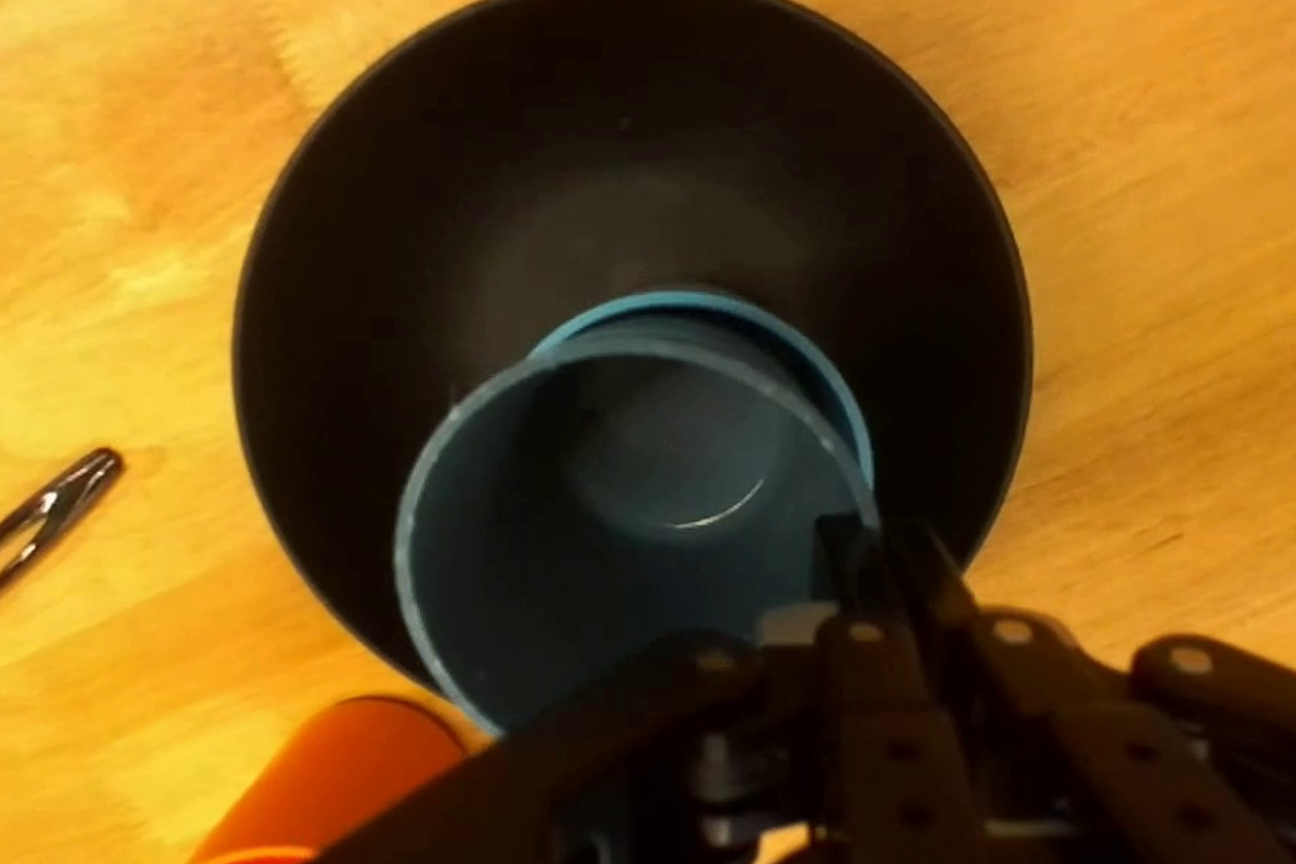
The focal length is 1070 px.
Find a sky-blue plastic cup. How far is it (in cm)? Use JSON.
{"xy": [631, 472], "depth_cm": 24.4}
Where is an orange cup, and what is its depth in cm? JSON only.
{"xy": [372, 748], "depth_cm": 29.6}
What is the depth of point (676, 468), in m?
0.244
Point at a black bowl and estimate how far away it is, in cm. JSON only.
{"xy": [631, 131], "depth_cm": 26.5}
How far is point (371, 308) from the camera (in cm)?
25.7
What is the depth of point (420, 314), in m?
0.272
